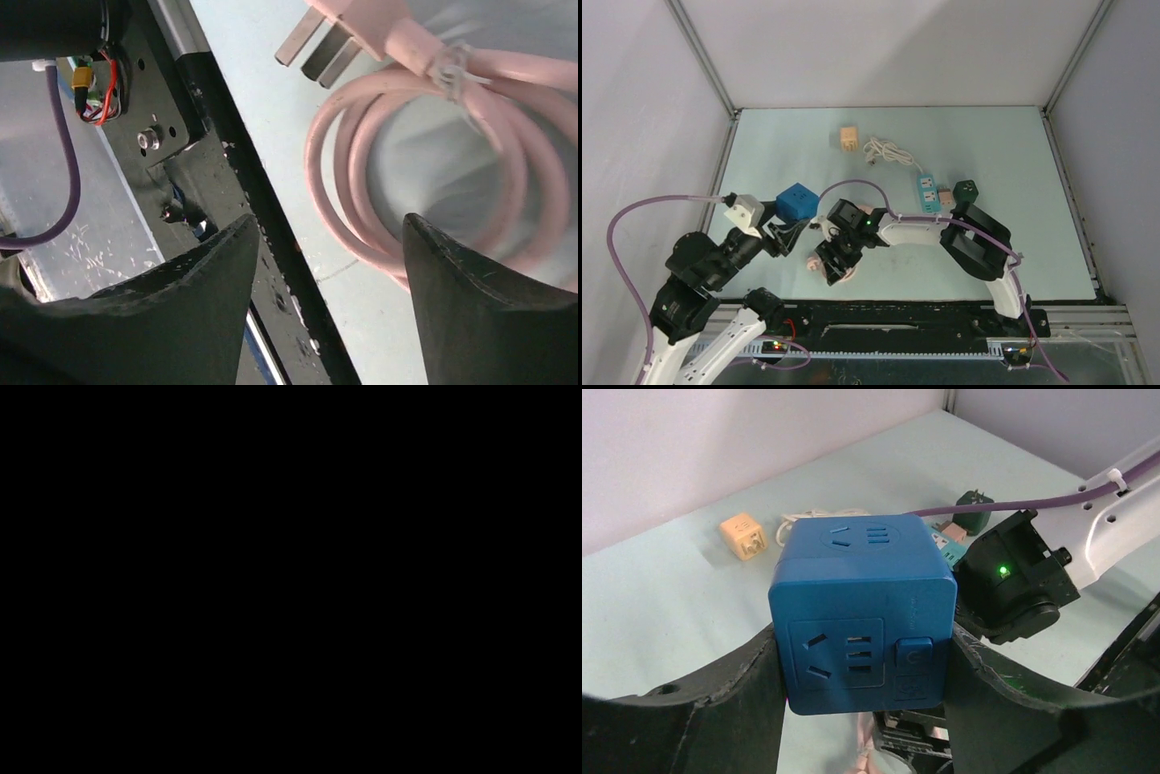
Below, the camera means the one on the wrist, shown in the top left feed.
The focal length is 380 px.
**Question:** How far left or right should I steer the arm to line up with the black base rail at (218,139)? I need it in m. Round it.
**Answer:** 0.06 metres left

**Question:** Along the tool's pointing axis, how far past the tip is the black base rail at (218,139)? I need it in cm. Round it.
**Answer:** approximately 6 centimetres

